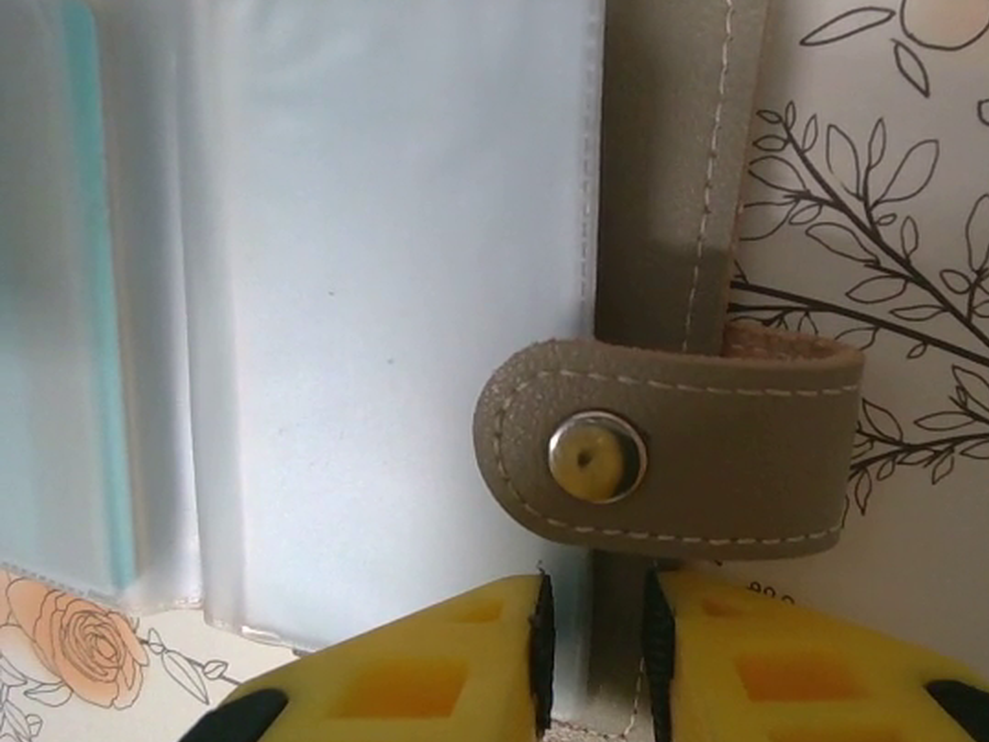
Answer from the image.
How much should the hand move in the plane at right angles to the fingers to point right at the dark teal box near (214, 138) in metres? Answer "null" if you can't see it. null
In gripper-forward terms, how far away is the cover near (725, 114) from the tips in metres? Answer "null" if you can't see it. Looks like 0.008 meters.
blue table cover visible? No
